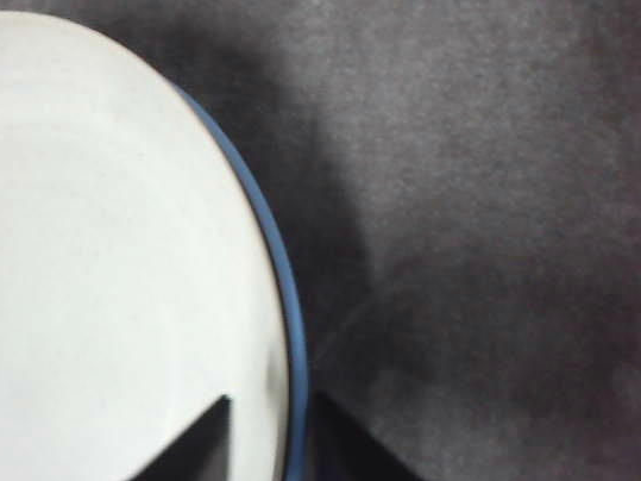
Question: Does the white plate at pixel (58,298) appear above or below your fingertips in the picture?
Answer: Above.

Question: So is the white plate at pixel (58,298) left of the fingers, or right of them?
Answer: Left.

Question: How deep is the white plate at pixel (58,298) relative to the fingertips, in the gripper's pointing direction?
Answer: ~5.3cm.

